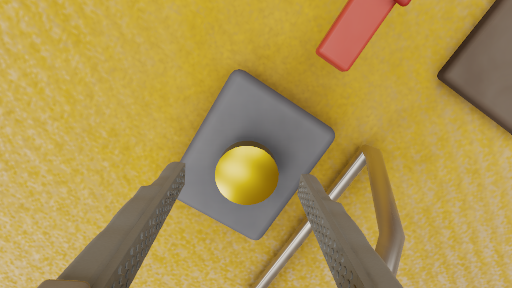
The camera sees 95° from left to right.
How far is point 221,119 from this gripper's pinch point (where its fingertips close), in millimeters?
75

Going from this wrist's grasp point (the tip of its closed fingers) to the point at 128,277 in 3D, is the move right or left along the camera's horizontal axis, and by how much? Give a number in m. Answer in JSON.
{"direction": "left", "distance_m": 0.036}

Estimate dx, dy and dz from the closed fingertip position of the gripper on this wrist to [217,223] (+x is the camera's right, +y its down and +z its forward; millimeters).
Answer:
(-36, 69, 109)

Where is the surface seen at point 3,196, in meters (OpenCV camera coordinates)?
(-0.287, 0.060, 0.266)

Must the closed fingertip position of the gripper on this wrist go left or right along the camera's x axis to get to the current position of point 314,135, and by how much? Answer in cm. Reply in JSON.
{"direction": "right", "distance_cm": 6.5}

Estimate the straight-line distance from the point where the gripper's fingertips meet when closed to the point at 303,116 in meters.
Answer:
0.091

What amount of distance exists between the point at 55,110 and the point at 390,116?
0.346m

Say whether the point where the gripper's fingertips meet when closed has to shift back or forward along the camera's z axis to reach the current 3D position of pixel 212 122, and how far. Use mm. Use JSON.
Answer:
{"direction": "forward", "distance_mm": 54}

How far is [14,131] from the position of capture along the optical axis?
0.246 m

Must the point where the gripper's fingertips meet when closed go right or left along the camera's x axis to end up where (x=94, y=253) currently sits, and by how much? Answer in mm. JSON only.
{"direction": "left", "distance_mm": 44}

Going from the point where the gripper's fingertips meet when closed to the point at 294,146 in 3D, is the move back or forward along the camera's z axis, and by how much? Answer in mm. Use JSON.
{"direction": "forward", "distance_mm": 60}

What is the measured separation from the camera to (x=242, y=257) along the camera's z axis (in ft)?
0.946

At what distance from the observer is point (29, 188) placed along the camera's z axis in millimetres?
263

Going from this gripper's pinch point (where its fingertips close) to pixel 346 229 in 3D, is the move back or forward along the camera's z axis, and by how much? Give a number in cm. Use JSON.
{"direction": "back", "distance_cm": 6.0}

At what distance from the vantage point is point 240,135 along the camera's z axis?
8.78 inches

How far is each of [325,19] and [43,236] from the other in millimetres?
397

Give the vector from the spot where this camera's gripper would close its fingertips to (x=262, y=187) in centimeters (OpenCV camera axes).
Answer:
(1.5, 1.3, 3.9)

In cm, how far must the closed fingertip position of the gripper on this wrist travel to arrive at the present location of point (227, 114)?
7.5

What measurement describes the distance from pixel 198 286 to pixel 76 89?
0.268m

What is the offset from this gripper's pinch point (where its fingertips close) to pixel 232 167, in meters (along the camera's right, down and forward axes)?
(-0.011, -0.005, 0.033)
